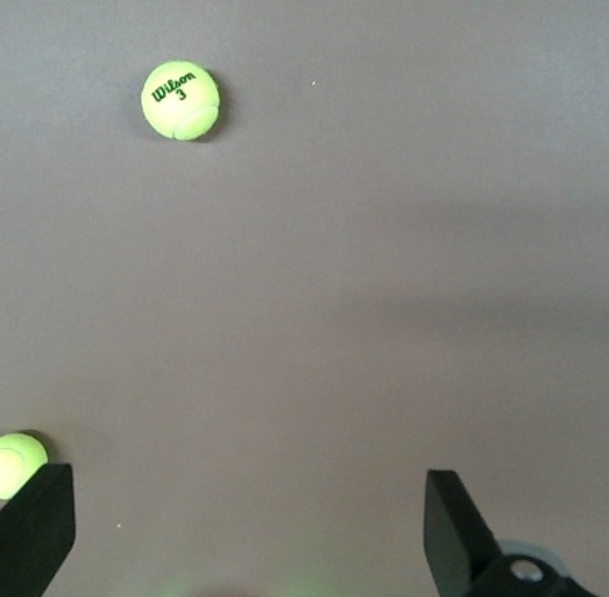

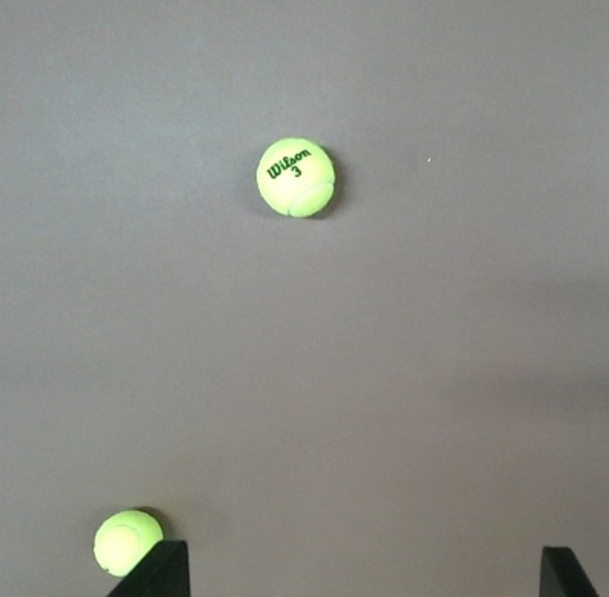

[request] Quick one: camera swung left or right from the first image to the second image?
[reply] Left
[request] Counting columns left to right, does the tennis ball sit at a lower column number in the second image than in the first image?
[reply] No
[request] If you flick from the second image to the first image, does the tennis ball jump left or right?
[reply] Left
